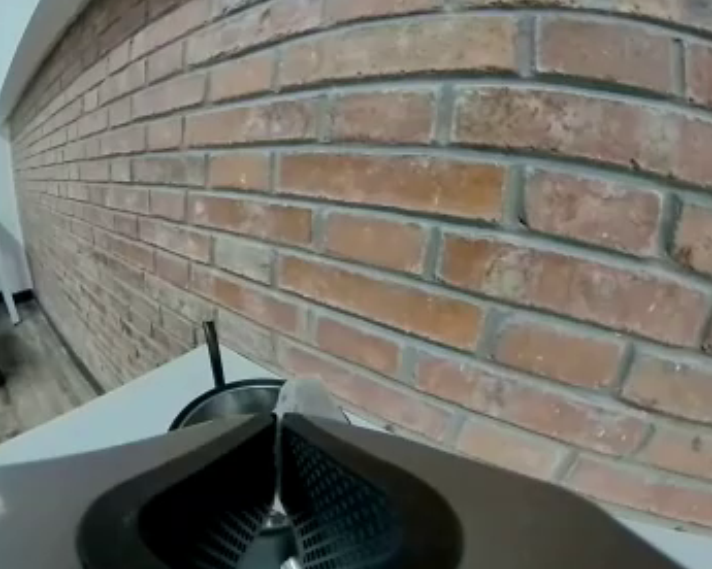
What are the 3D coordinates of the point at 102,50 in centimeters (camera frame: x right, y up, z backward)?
(-51.5, 51.0, -42.3)

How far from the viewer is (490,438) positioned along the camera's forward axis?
0.983 ft

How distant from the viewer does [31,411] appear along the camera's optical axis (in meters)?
0.866

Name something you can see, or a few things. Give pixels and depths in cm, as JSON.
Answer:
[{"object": "brick wall", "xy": [558, 163], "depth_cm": 21.4}]

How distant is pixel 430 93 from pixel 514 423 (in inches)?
11.96

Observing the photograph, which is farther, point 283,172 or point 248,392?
point 283,172

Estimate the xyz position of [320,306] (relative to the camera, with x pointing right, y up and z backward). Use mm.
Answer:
(-39, -25, -349)

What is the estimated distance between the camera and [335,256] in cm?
32.3

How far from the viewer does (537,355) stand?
26.0 centimetres

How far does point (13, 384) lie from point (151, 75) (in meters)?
1.709

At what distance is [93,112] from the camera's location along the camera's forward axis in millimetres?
492

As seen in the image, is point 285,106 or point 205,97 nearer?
point 285,106

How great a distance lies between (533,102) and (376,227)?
167mm

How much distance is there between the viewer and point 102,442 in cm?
24.7

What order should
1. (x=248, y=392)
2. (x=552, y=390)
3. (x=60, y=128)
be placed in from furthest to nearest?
(x=60, y=128) > (x=552, y=390) > (x=248, y=392)

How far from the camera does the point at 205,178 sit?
1.244 feet

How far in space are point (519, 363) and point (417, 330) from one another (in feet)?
0.314

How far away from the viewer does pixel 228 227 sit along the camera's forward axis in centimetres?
38.4
